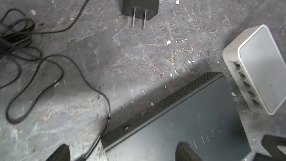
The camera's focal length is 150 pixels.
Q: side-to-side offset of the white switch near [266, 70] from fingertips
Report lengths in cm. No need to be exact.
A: Right by 20cm
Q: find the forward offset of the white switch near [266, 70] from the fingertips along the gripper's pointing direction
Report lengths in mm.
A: Around 117mm
